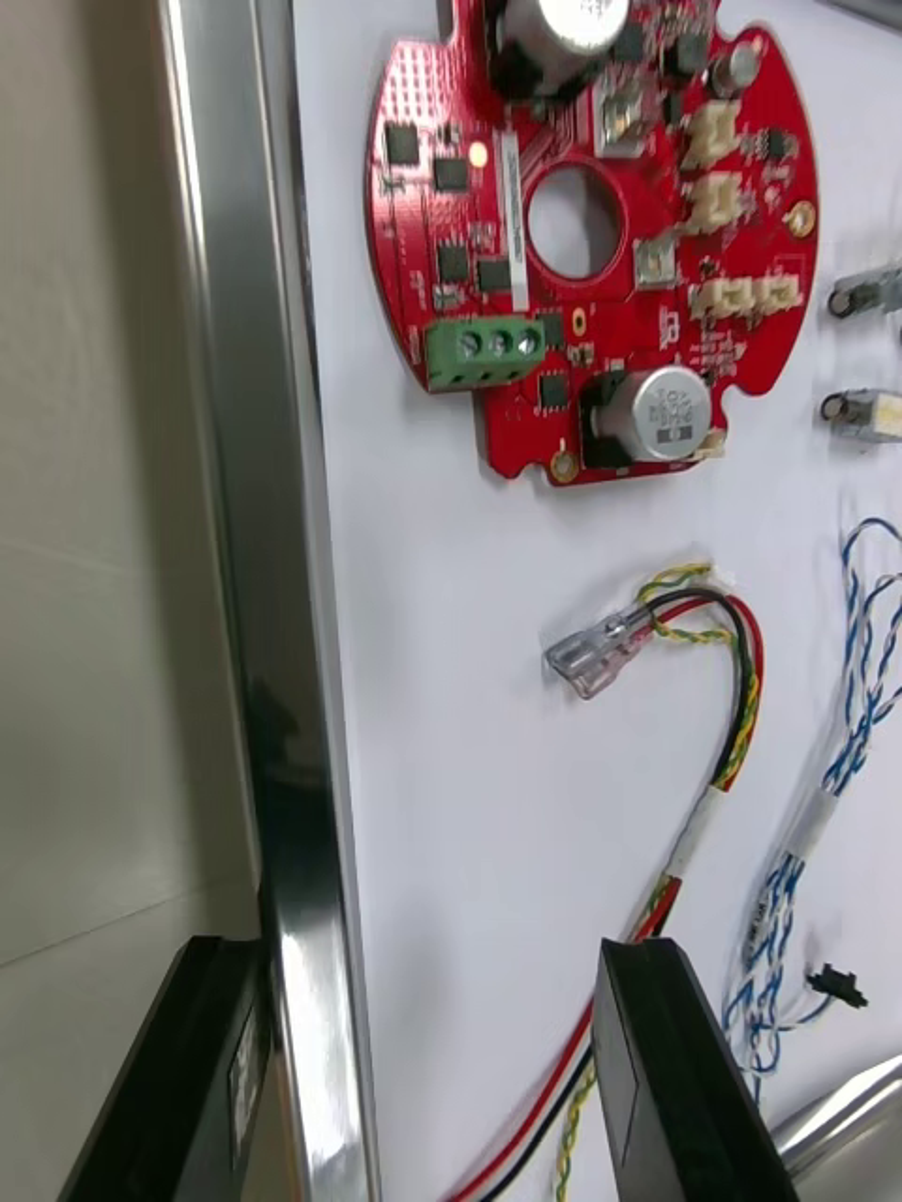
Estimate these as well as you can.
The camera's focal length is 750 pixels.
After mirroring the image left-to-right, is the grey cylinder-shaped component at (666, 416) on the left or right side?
left
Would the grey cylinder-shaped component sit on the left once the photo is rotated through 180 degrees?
yes
